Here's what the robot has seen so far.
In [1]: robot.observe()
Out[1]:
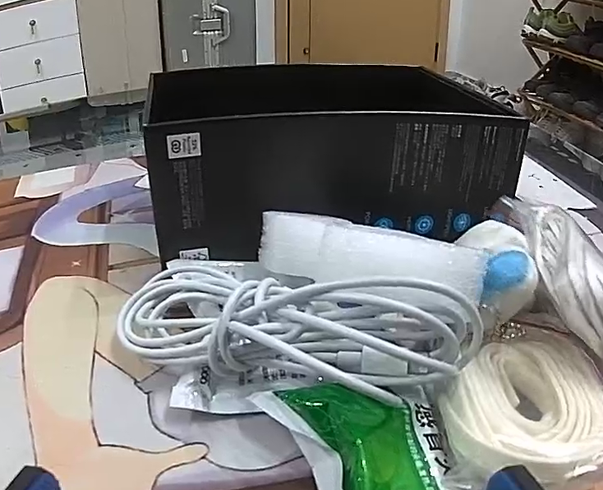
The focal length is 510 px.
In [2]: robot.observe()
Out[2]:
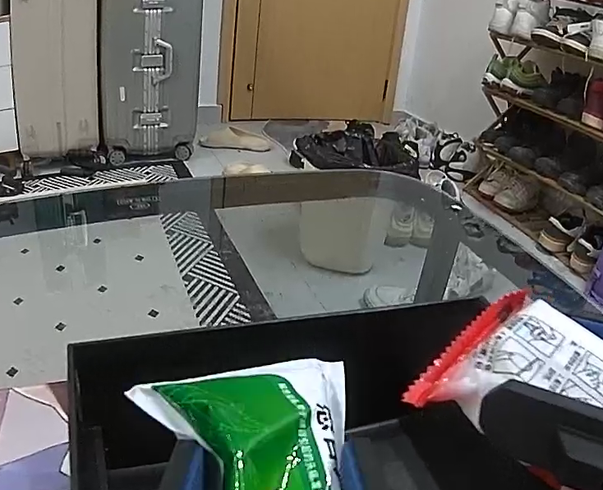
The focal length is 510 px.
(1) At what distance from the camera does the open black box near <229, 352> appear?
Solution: 0.182 metres
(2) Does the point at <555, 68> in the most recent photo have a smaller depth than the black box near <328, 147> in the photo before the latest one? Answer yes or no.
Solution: no
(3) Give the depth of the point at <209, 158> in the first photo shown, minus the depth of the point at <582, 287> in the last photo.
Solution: -1.173 metres
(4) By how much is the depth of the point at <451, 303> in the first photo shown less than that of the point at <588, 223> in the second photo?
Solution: 1.317 metres
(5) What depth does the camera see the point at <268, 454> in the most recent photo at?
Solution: 0.109 metres
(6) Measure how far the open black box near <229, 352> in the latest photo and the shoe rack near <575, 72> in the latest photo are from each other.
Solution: 1.741 metres
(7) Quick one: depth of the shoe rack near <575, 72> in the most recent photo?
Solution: 1.478 metres
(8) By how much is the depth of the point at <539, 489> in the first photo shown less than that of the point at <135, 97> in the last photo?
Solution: 1.569 metres
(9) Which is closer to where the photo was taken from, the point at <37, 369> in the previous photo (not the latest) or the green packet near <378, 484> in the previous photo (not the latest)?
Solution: the green packet near <378, 484> in the previous photo (not the latest)
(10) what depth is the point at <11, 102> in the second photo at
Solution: 1.500 metres
